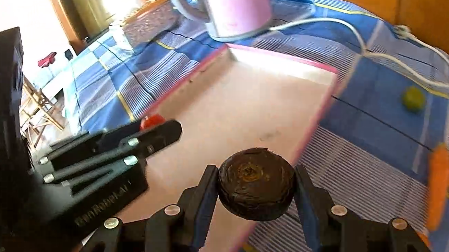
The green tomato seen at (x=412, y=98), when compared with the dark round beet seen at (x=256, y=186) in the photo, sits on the right.
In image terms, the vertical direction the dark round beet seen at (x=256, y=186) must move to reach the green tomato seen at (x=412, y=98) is up.
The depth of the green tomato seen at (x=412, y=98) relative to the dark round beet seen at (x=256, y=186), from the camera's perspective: farther.
